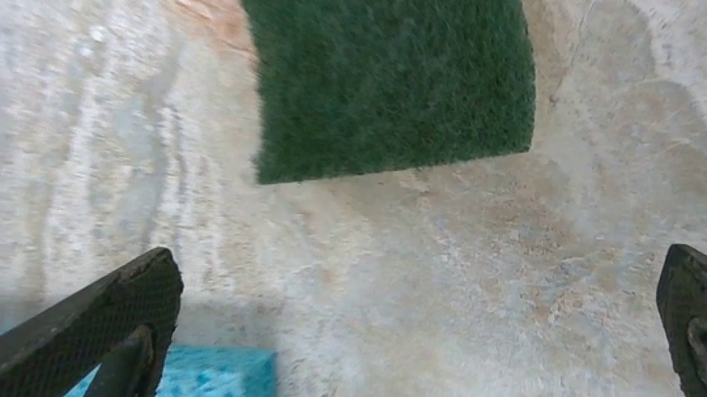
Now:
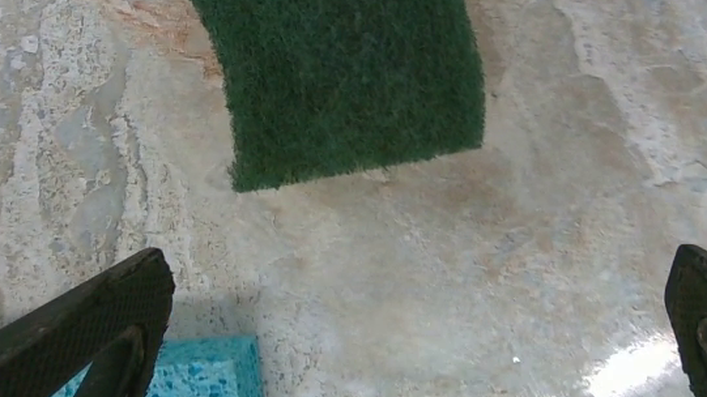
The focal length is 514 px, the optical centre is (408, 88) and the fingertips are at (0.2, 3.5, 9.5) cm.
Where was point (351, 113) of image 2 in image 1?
[384, 103]
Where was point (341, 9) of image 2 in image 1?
out of view
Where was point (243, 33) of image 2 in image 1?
[280, 15]
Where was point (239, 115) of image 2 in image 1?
[268, 100]
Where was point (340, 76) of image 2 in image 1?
[374, 62]
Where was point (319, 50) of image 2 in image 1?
[355, 34]
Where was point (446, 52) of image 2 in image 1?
[491, 38]
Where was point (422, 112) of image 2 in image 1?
[462, 106]
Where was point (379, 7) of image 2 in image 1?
out of view
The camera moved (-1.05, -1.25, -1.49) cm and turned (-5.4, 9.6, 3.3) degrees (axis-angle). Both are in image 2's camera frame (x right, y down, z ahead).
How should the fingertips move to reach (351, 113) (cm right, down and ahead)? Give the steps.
Same point in image 1: (384, 103)
Lens distortion: small
Without the rotation = (384, 103) rotated by (5.4, -9.6, -3.3) degrees = (296, 58)
Shift in x = 296 - 351 = -55 px
Pixels from centre = 296 - 408 = -112 px
Depth = (focal length * move right - pixels from centre * move ahead) / shift = (514 * (-1.05) - (-112) * (-1.49)) / (-55) = (-539.7 - 166.88) / (-55) = -706.58 / (-55) = 12.8 cm
Right of the camera = (x - centre x) * depth / focal length = (351 - 408) * 12.8 / 514 = -1.4 cm
Down from the camera = (y - centre y) * depth / focal length = (113 - 88) * 12.8 / 514 = 0.6 cm
From the fingertips = (right, down, depth) - fingertips = (-1.4, 0.6, 12.8) - (0.2, 3.5, 9.5) = (-1.6, -2.9, 3.3) cm
Is that point where the fingertips would close? no
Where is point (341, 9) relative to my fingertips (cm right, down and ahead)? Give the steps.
Same point in image 1: out of view, so can't triangulate
Estimated depth ≈ 12.6 cm
Right of the camera = (x - centre x) * depth / focal length = (341 - 408) * 12.6 / 514 = -1.6 cm
Down from the camera = (y - centre y) * depth / focal length = (9 - 88) * 12.6 / 514 = -1.9 cm
From the fingertips = (right, down, depth) - fingertips = (-1.6, -1.9, 12.6) - (0.2, 3.5, 9.5) = (-1.8, -5.4, 3.1) cm
Is that point where the fingertips would close? no
